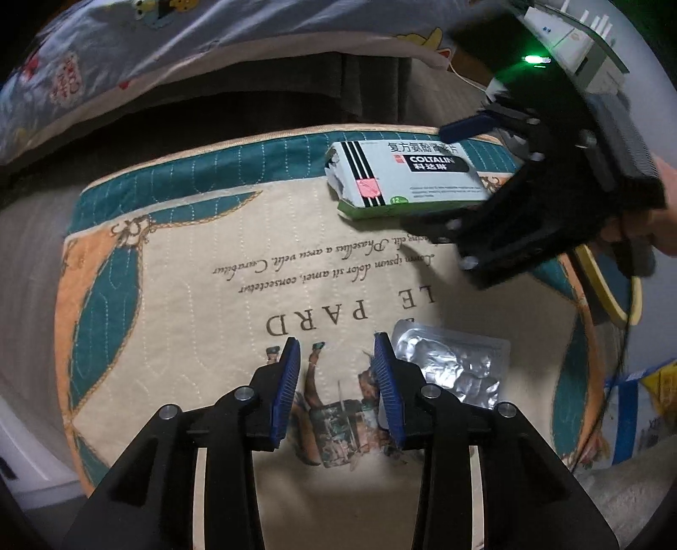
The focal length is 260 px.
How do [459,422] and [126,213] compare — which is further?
[126,213]

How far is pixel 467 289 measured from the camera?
0.584 feet

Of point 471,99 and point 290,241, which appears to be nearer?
point 290,241

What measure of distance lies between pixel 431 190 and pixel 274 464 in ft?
0.702

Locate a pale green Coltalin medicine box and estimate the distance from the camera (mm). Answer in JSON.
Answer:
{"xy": [406, 180], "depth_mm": 180}

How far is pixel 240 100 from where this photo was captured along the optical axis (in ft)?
1.852

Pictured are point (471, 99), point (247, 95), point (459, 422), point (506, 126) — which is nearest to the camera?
point (459, 422)

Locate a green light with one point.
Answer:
(535,59)

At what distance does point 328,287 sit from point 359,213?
55 mm

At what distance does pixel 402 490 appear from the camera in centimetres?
12.1

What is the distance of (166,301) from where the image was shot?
146 millimetres

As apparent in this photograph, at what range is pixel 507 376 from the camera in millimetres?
155

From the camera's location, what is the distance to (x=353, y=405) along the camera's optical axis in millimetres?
141

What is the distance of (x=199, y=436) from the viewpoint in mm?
65

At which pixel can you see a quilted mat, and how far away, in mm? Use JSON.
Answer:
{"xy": [191, 262], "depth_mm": 158}

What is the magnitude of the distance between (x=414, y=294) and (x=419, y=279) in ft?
0.040

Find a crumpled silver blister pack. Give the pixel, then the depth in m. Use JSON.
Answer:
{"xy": [457, 366], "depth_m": 0.148}

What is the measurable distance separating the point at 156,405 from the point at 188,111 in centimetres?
76.7

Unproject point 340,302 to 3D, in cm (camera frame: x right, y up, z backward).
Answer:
(0.1, -1.4, -16.3)

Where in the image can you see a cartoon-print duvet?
(169,47)

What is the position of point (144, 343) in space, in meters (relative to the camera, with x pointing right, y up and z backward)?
(-0.127, -0.042, -0.132)

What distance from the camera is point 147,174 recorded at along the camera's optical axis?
0.545 ft
